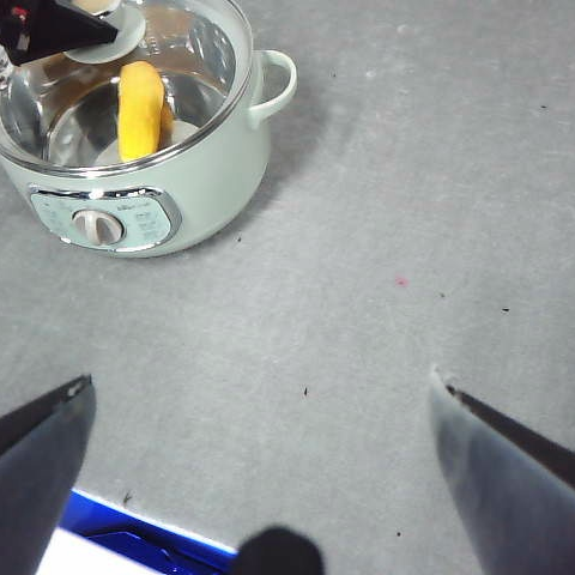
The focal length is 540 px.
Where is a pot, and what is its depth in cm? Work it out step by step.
Location: (227, 168)
Endpoints: (19, 192), (253, 41)
Apparent size = sqrt((253 - 19)**2 + (192 - 41)**2) = 278 px
Actual size ~ 22.3 cm
Depth = focal length * actual size / apparent size = 540 * 22.3 / 278 = 43.3 cm
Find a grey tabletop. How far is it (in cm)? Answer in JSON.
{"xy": [453, 216], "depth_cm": 51.1}
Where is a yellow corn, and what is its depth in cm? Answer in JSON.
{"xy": [143, 110], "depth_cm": 49.8}
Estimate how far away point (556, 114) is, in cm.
55.8
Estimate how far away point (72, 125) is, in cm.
51.3
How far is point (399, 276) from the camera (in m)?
0.486
